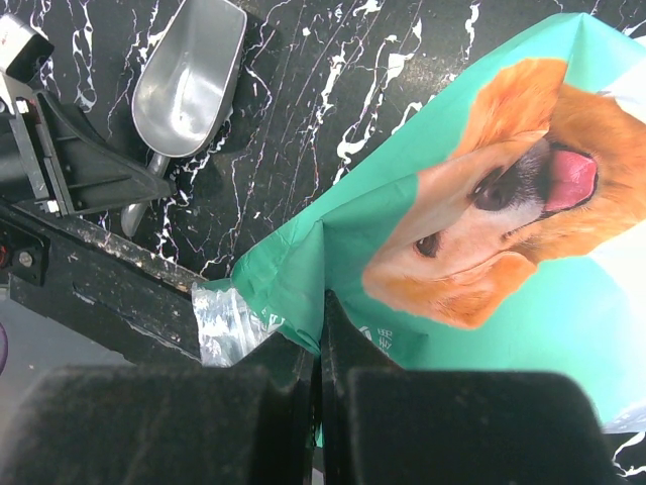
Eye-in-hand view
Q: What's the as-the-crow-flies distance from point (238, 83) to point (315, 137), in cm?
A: That's roughly 8.7cm.
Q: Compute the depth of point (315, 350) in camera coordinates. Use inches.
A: Looks like 3.5in.
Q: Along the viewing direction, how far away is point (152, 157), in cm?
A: About 39.3cm.
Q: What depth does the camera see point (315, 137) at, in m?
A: It's about 0.348m away.
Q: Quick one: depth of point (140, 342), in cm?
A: Close to 47.6cm.
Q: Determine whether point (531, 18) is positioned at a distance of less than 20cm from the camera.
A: No.
